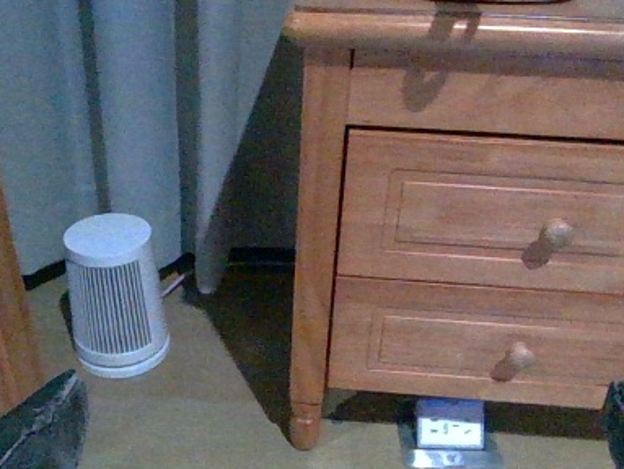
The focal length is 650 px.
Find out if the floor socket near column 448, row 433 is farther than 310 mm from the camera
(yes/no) Yes
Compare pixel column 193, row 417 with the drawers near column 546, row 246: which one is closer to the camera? Looks like the drawers near column 546, row 246.
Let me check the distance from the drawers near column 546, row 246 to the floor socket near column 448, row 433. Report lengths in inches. My estimate is 10.4 in.
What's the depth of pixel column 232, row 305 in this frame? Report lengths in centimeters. I'd say 99.5 cm.
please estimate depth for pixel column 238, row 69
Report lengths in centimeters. Approximately 86.8 cm.
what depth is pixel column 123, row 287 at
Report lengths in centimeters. Estimated at 80.1 cm.
